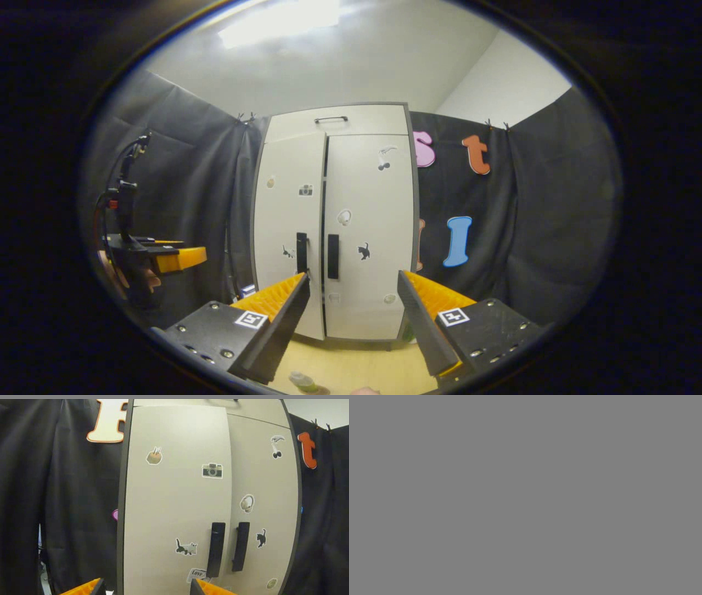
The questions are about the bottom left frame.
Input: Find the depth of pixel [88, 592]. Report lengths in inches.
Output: 4.3 in
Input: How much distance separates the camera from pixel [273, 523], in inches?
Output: 17.9 in
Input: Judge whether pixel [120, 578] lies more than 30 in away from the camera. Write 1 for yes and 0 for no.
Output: 0
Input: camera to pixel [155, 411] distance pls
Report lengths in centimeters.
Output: 42.0 cm
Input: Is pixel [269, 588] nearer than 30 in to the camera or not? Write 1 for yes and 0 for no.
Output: 1
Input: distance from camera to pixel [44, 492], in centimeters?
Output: 67.2 cm
